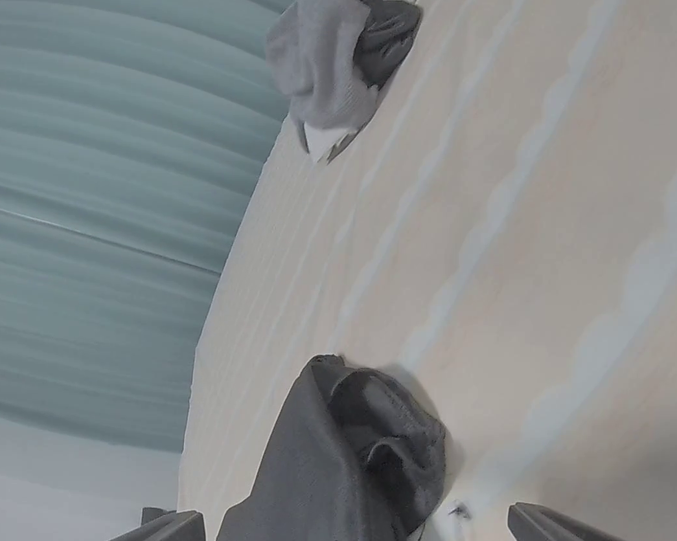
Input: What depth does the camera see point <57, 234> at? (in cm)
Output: Somewhere near 136.6 cm.
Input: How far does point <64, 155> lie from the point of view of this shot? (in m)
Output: Depth: 1.248 m.
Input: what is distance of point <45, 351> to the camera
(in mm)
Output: Point <45, 351> sits about 1564 mm away.
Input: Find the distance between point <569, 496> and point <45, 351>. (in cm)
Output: The distance is about 236.7 cm.
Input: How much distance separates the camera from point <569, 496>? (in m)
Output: Approximately 0.071 m.
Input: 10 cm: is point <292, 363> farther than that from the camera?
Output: yep
